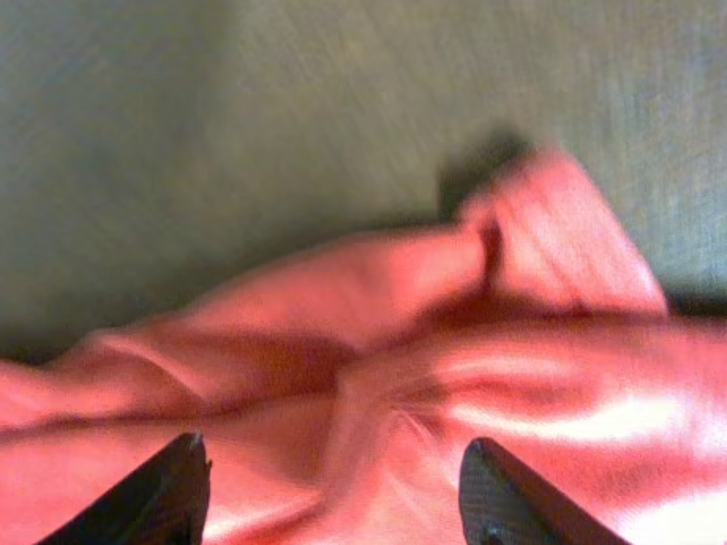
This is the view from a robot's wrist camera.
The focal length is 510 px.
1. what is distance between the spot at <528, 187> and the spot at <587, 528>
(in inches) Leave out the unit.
3
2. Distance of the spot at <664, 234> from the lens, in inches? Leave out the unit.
5
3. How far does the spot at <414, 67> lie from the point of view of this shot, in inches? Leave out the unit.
5
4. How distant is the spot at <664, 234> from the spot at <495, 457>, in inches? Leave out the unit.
3
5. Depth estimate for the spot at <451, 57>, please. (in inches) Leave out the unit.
5
